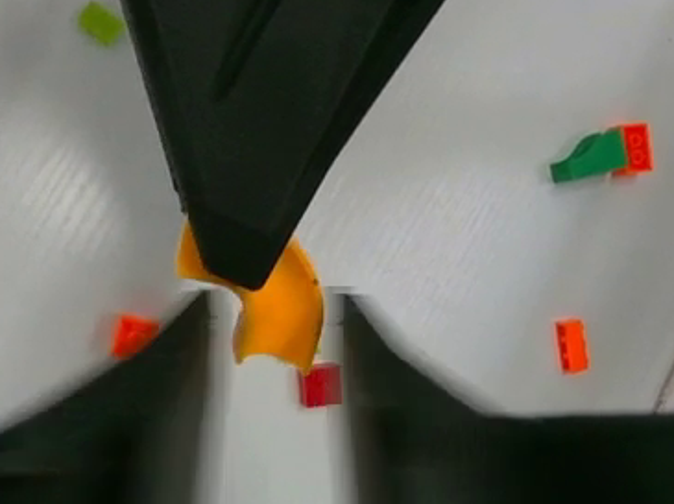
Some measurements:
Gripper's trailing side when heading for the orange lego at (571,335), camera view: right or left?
Left.
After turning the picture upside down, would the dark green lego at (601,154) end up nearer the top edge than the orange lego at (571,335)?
No.
